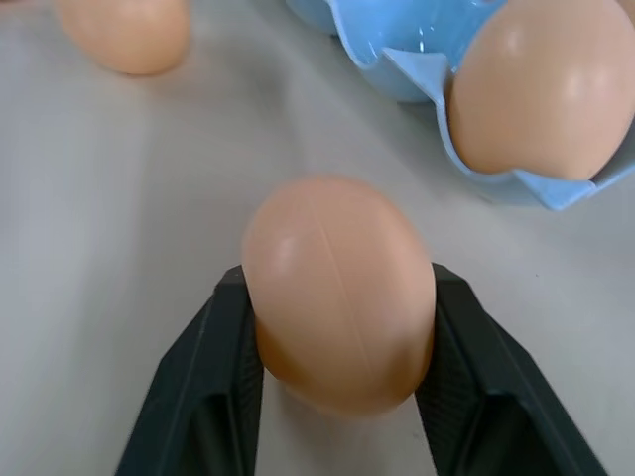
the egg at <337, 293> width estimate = 33 mm
